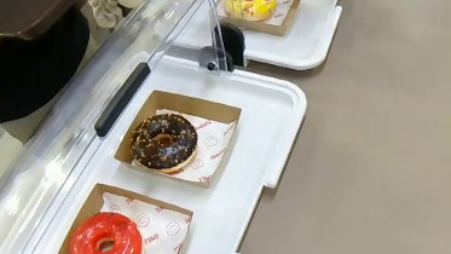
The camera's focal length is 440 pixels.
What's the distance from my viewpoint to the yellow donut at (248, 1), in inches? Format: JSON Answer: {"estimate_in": 30.1}
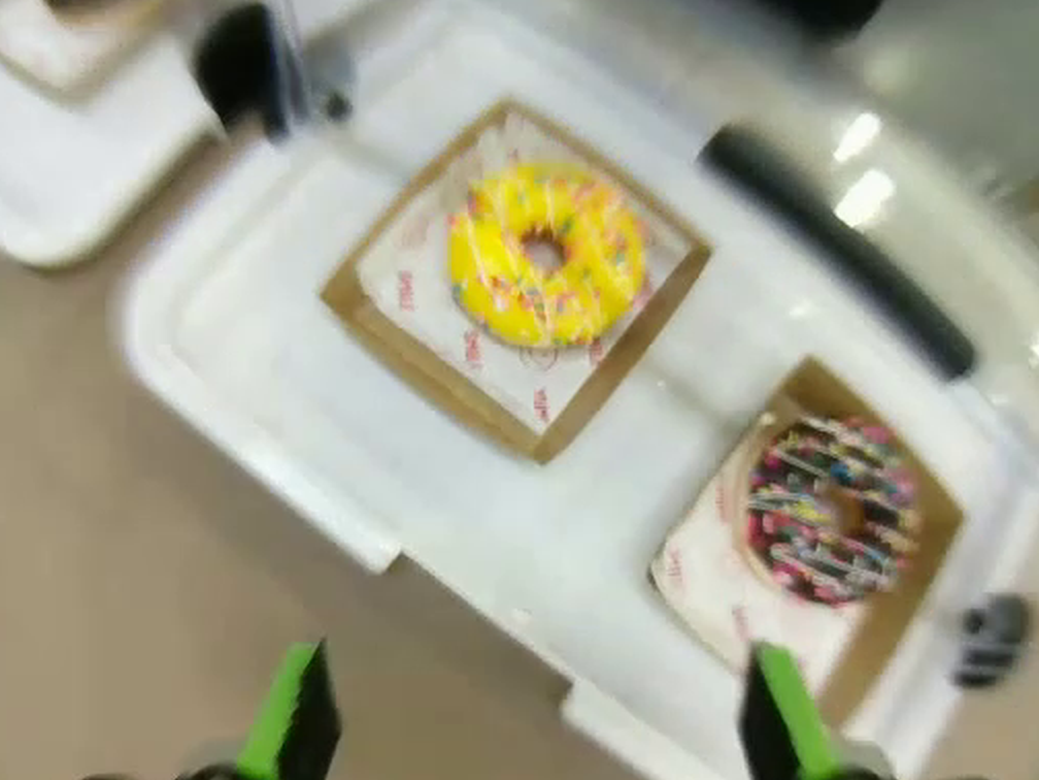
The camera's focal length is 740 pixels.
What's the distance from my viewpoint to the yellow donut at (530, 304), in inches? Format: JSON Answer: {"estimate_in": 12.7}
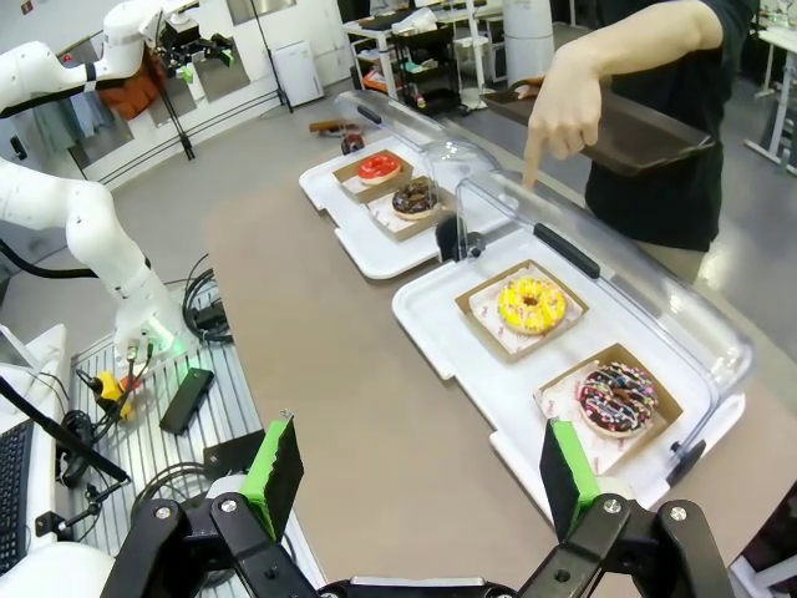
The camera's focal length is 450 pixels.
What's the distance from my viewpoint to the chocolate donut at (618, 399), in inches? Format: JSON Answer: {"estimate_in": 18.4}
